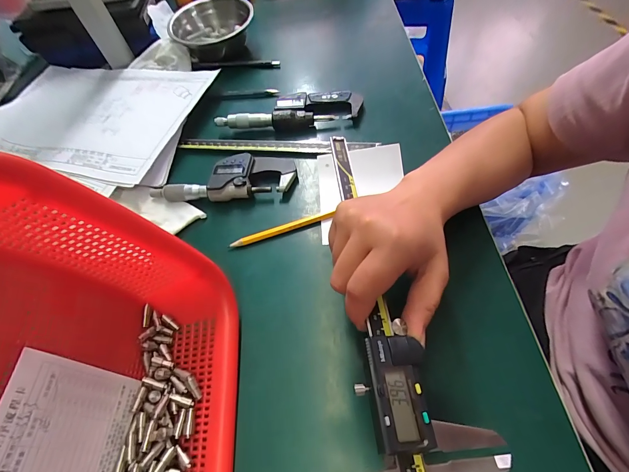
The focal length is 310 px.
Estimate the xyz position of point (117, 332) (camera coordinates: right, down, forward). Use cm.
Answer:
(-16.3, 8.0, 26.1)

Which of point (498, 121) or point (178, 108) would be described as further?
point (178, 108)

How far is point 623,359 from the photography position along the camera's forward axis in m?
0.206

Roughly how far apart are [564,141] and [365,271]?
8.30 inches

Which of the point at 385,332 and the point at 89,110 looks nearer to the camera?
the point at 385,332

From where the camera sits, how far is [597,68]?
22.6cm

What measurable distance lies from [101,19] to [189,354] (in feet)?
1.526

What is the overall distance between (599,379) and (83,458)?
384mm

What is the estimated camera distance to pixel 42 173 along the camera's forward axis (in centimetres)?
15.7

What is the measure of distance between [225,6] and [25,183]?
44.1 centimetres

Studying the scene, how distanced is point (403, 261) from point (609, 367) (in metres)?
0.217

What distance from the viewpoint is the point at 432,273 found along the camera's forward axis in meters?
0.207

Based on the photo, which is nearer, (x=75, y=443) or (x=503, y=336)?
(x=75, y=443)

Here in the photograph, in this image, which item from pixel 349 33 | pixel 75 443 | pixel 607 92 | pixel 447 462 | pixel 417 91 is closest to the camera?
pixel 447 462

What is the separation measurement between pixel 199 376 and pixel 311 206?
187 mm

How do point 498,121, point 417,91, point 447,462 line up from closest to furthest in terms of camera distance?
point 447,462
point 498,121
point 417,91

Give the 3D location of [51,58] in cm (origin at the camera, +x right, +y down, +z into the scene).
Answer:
(-40.1, -27.0, 47.8)

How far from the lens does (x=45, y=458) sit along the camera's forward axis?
0.172 m

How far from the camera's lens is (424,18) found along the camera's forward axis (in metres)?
1.090

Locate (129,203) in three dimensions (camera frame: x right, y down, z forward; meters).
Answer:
(-0.211, -0.037, 0.357)

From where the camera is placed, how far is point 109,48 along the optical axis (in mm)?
446

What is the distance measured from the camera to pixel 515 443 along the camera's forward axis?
0.206 m

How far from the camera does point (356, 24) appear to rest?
645 mm
